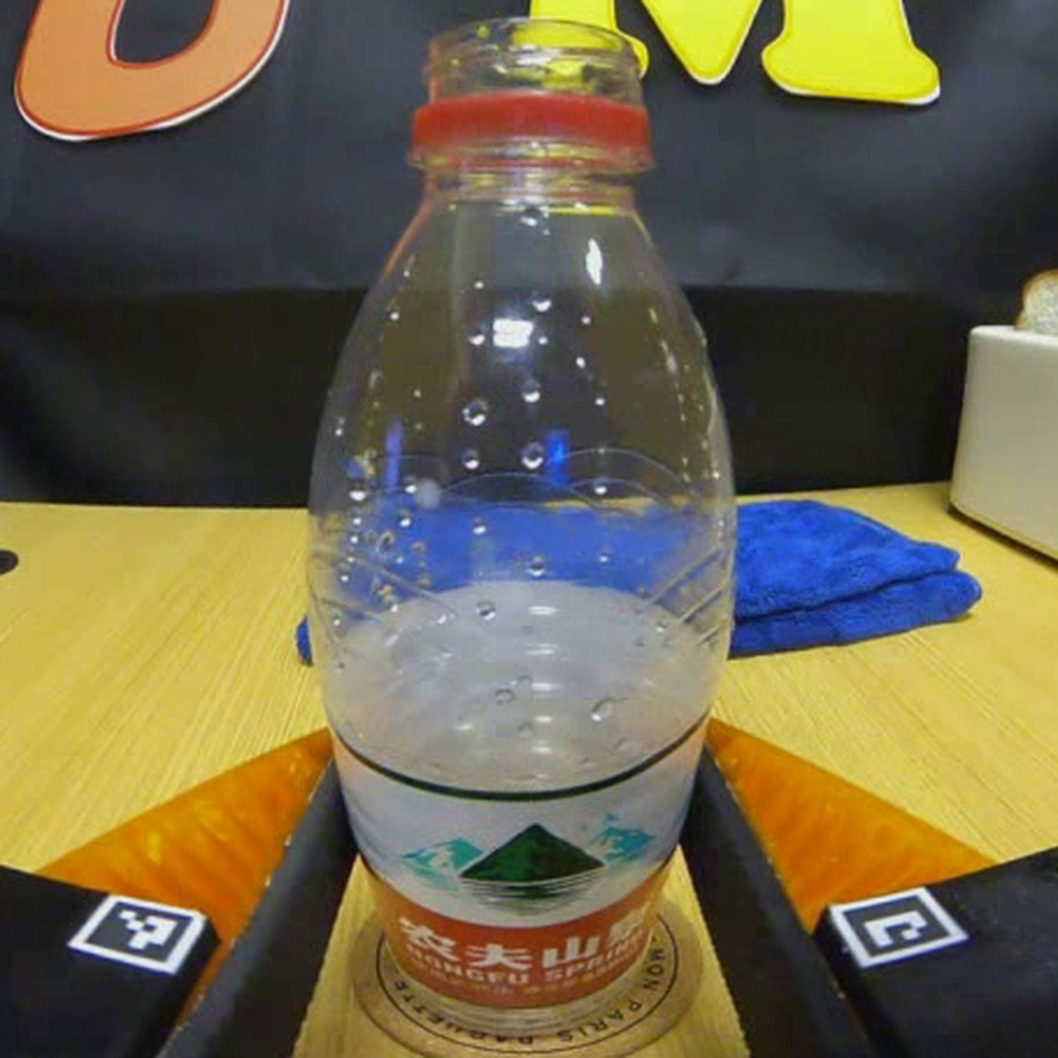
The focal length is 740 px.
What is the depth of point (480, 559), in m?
0.08
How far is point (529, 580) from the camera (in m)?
0.08
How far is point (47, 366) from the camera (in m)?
0.48
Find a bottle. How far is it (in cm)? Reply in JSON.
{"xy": [526, 510], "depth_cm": 8.3}
